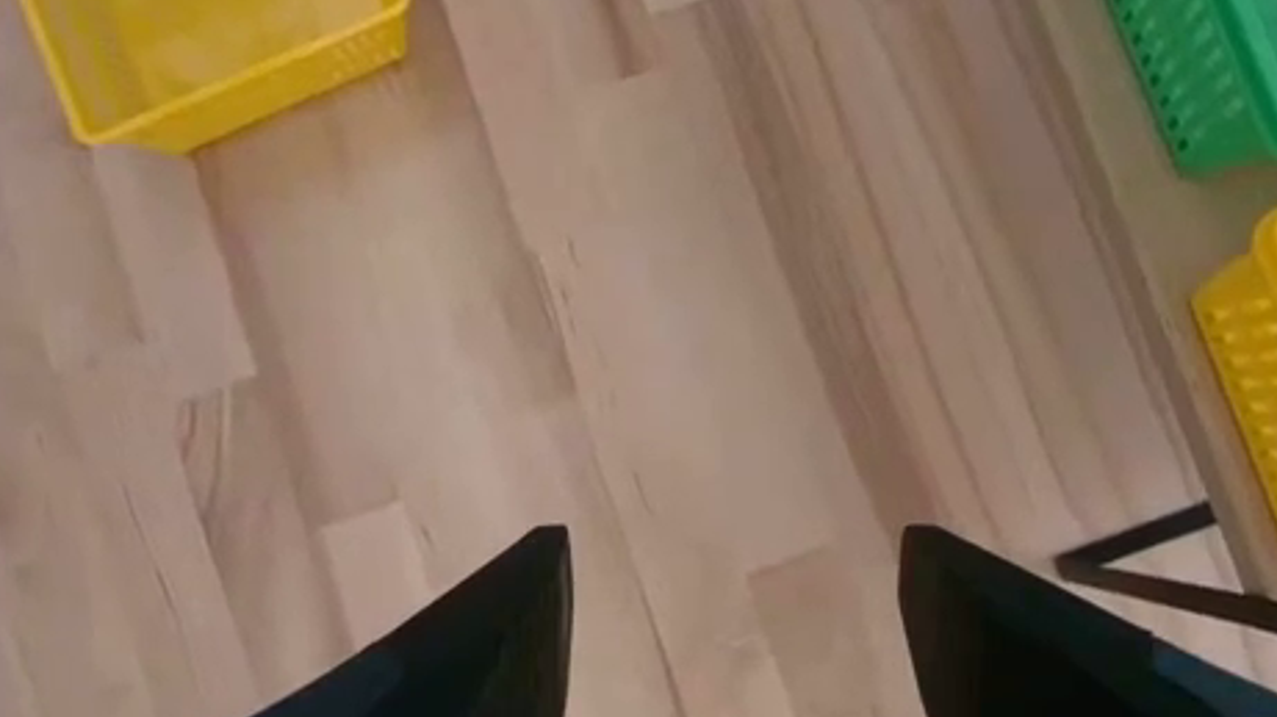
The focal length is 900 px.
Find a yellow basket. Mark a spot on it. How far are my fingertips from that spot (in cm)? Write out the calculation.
Where the fingertips would meet: at (748, 557), depth: about 10.9 cm
Yellow basket: at (211, 6), depth: about 43.5 cm
Forward = object depth - fingertip depth = 43.5 - 10.9 = 32.6 cm
Right of the fingertips: about -23.1 cm
Down from the fingertips: about -21.4 cm
Distance = sqrt(forward^2 + right^2 + down^2) = sqrt(32.6^2 + (-23.1)^2 + (-21.4)^2) = 45.3 cm
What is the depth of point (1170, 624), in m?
0.413
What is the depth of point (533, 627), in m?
0.081
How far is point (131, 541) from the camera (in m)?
0.416
